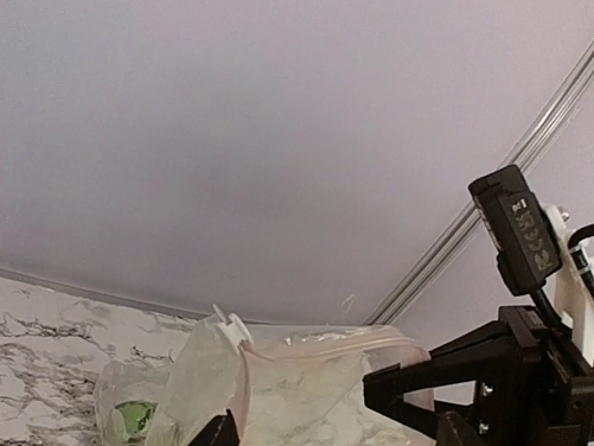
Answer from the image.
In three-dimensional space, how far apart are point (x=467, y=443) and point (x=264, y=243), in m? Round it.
That's roughly 0.54 metres.
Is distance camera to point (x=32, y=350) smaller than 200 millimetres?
no
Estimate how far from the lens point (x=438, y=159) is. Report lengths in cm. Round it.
Its depth is about 61 centimetres.
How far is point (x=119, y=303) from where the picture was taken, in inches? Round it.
The depth is 21 inches.
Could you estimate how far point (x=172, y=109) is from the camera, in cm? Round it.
Roughly 44 centimetres.
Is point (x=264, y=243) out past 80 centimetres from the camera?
no
